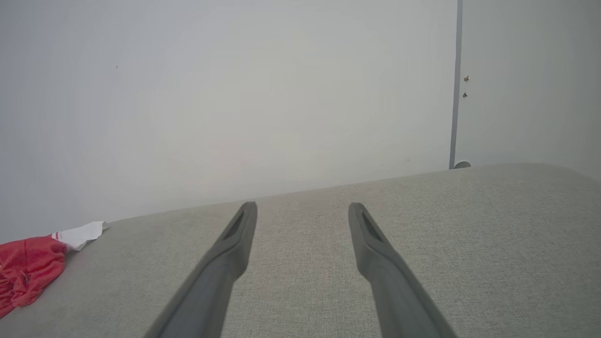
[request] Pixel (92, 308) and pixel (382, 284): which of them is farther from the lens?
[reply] The more distant is pixel (92, 308).
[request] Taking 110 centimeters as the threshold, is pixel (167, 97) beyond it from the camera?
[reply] nope
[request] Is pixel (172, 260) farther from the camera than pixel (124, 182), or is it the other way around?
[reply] Pixel (124, 182) is further away.
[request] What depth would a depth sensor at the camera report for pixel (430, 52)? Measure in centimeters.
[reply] Estimated at 47.9 centimeters.
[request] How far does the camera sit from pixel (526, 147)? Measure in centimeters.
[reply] Close to 59.8 centimeters.
